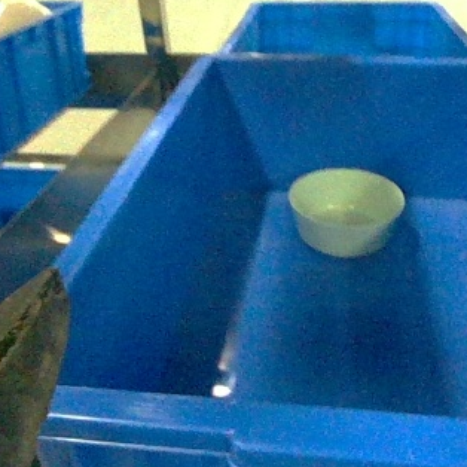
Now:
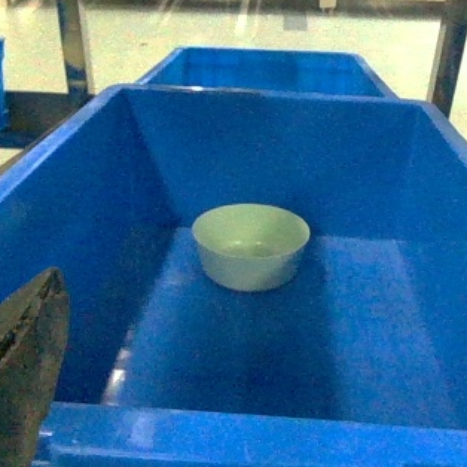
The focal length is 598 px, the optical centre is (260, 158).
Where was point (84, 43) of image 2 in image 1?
[159, 0]
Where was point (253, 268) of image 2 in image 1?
[350, 234]
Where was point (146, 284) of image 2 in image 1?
[246, 250]
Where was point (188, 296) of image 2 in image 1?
[287, 261]
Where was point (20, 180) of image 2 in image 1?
[142, 168]
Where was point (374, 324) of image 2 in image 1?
out of view
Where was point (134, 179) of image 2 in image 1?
[227, 147]
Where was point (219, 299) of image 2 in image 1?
[317, 265]
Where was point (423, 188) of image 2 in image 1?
out of view
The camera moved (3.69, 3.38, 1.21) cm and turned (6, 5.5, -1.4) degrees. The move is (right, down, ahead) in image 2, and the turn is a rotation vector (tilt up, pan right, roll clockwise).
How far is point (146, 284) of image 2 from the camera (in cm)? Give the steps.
In image 1: (246, 250)
Lens distortion: small
With the camera's turn undone = (246, 250) rotated by (-6, -5.5, 1.4) degrees = (184, 315)
Parallax in x = 184 - 146 = 38 px
Pixels from centre = 184 - 260 = -76 px
Depth = (focal length · move right - pixels from centre · move ahead) / parallax = (598 · 3.69 - (-76) · 1.21) / 38 = (2206.62 - (-91.96)) / 38 = 2298.58 / 38 = 60.5 cm
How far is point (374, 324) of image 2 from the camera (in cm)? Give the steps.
In image 1: out of view, so can't triangulate
Estimated depth ≈ 55.3 cm
